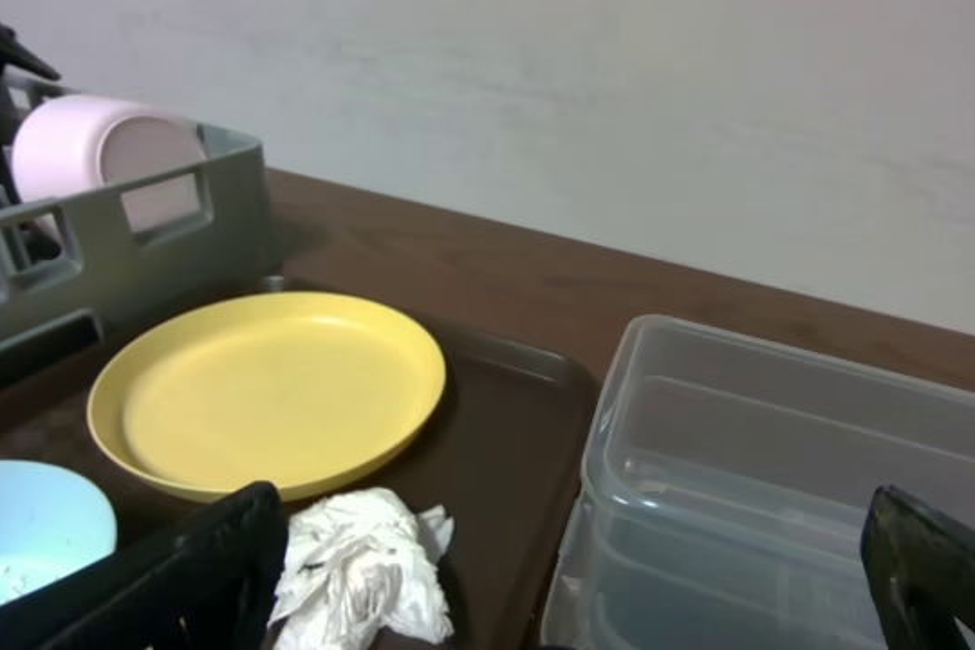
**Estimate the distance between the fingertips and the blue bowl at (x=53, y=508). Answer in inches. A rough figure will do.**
The fingertips are 9 inches from the blue bowl at (x=53, y=508).

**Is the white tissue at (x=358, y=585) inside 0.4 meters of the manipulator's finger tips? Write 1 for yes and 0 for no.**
1

